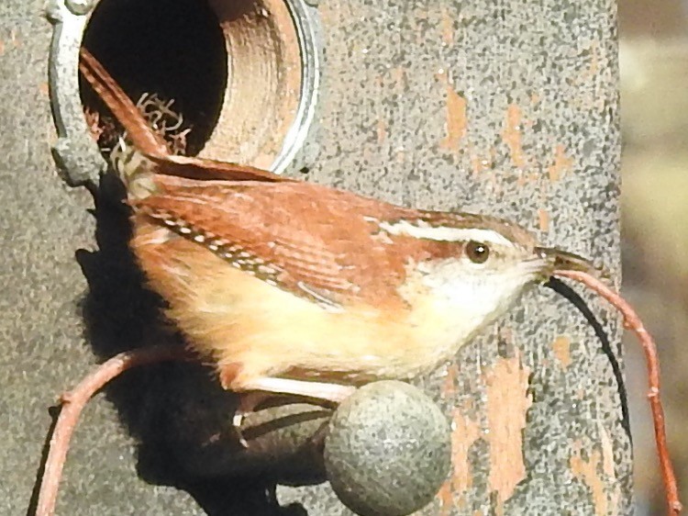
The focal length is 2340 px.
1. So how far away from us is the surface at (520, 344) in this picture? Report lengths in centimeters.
The depth is 60.3 centimeters.
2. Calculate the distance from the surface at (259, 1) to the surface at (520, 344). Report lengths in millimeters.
Somewhere around 111 millimeters.
